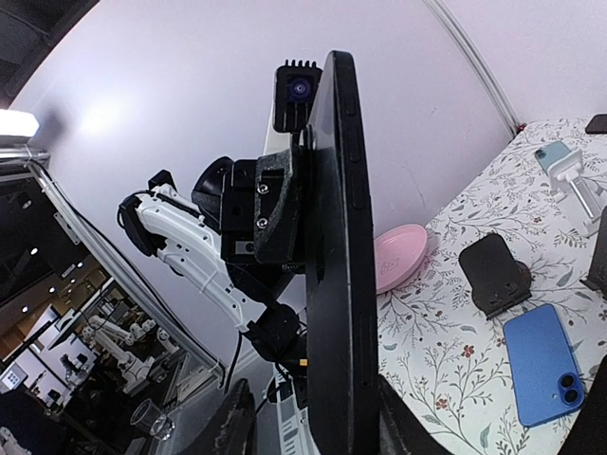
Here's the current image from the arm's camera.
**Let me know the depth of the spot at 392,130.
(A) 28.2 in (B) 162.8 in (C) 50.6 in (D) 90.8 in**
A

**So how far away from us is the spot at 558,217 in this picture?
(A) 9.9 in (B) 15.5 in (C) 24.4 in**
B

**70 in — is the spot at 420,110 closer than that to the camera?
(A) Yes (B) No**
A

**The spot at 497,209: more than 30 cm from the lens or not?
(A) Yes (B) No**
A

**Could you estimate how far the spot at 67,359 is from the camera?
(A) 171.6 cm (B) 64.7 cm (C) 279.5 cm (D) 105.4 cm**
C

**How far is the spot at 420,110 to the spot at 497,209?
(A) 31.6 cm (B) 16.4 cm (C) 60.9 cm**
A

